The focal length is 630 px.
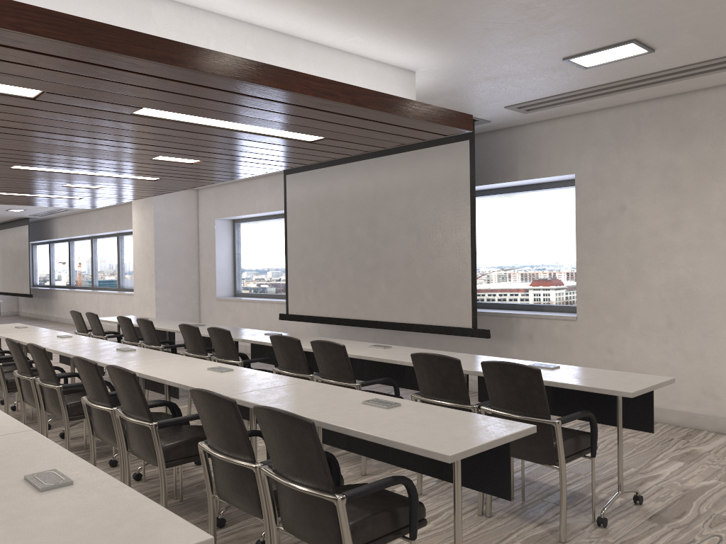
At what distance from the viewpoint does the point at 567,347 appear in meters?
6.35

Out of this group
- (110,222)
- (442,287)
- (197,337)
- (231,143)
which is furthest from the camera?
(110,222)

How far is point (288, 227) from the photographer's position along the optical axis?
28.4 ft

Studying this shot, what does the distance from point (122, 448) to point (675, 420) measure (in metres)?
4.59

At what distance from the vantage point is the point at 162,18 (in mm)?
3388

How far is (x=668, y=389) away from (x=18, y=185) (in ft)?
23.9

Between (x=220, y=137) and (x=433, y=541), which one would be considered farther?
(x=220, y=137)

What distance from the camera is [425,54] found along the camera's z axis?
4.37 meters

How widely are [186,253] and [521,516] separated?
9.17 m

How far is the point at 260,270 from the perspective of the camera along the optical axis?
11.1 meters

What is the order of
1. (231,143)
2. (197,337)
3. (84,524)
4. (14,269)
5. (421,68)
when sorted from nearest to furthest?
(84,524) < (421,68) < (231,143) < (197,337) < (14,269)

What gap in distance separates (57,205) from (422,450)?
8.97m

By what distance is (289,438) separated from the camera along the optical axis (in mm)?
2329

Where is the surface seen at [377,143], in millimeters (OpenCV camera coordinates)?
(119, -1059, 5164)

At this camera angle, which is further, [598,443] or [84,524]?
[598,443]

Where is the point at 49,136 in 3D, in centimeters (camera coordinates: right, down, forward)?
(-234, -101, 468)

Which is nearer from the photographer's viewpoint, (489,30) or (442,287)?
(489,30)

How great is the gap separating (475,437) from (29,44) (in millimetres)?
2552

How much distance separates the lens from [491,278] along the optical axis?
7.51 m

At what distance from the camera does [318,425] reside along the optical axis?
2781 mm

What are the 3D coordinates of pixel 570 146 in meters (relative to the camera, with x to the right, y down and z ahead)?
(2.07, -1.26, 6.28)

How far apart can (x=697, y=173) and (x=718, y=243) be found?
24.7 inches

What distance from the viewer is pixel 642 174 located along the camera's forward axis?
577cm
